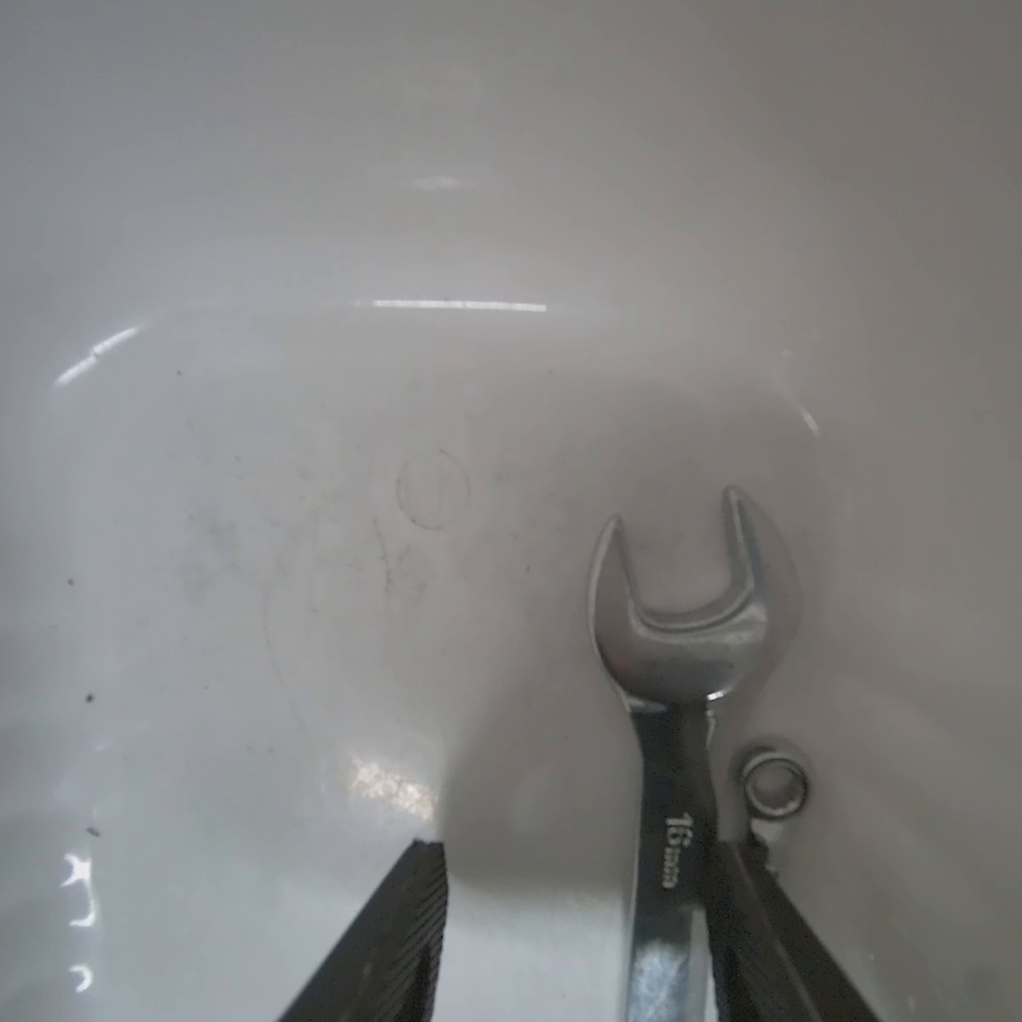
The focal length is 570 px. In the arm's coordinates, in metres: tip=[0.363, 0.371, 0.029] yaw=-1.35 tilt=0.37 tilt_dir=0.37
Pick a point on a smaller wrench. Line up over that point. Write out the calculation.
Smaller wrench: at (776, 789)
Where the gripper would land: (587, 829)
Offset right in the picture ≈ 0.034 m
Offset up in the picture ≈ 0.008 m
Picture right, in the arm's axes = (cos(yaw), sin(yaw)) = (cos(-1.35), sin(-1.35)) = (0.219, -0.976)
Picture up, in the arm's axes = (-sin(yaw), cos(yaw)) = (0.976, 0.219)
Move = offset right × picture right + offset up × picture up = 0.034 × (0.219, -0.976) + 0.008 × (0.976, 0.219) = (0.015, -0.031) m
Target = tip + move = (0.363, 0.371) + (0.015, -0.031) = (0.378, 0.340) m
Length of the move = √(0.015² + (-0.031)²) = 0.034 m
Lined up before moving (within 0.02 m)? 0.034 ≥ 0.02, so no
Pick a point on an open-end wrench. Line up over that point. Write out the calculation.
Open-end wrench: at (674, 777)
Where the gripper would land: (587, 829)
Offset right in the picture ≈ 0.014 m
Offset up in the picture ≈ 0.013 m
Picture right, in the arm's axes = (cos(yaw), sin(yaw)) = (cos(-1.35), sin(-1.35)) = (0.219, -0.976)
Picture up, in the arm's axes = (-sin(yaw), cos(yaw)) = (0.976, 0.219)
Move = offset right × picture right + offset up × picture up = 0.014 × (0.219, -0.976) + 0.013 × (0.976, 0.219) = (0.016, -0.011) m
Target = tip + move = (0.363, 0.371) + (0.016, -0.011) = (0.379, 0.360) m
Length of the move = √(0.016² + (-0.011)²) = 0.019 m
Lined up before moving (within 0.02 m)? 0.019 < 0.02, so yes
